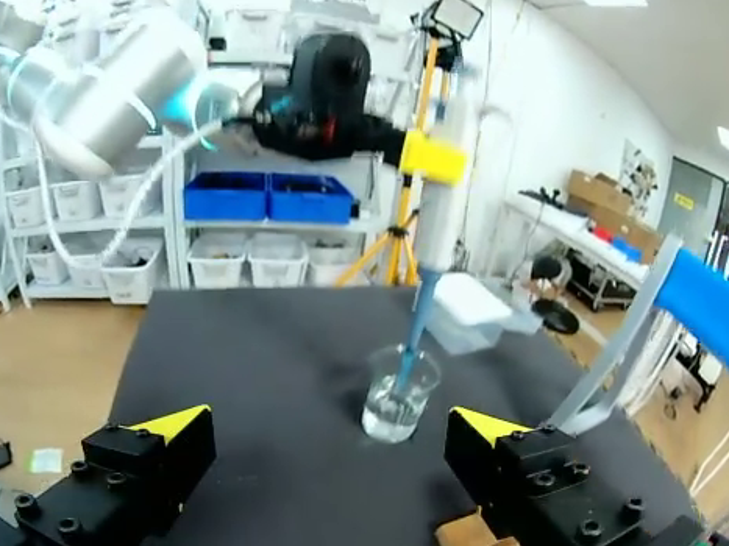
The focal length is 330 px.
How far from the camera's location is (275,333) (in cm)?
43.9

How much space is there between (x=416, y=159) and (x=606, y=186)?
11.235 feet

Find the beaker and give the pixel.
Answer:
[397,397]

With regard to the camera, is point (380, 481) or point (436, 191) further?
point (380, 481)

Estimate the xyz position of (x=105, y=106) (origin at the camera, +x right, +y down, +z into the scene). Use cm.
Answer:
(-20.8, -14.5, 18.3)

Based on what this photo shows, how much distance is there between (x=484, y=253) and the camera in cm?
283.9

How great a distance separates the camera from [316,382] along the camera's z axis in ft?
1.204

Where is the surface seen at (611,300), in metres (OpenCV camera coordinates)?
(2.473, 0.217, 2.600)

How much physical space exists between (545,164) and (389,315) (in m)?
2.911

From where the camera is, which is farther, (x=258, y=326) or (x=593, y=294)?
(x=593, y=294)

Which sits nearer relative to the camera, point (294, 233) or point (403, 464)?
point (403, 464)

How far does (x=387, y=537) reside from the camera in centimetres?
20.8

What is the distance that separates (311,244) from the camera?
84.17 inches

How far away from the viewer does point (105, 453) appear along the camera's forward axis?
0.062 meters

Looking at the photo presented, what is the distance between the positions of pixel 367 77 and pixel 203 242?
1806 mm

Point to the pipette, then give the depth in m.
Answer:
[434,212], 0.221 m

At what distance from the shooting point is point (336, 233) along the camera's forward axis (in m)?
2.199

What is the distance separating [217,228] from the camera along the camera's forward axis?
1861 mm

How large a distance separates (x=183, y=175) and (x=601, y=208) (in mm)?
3382
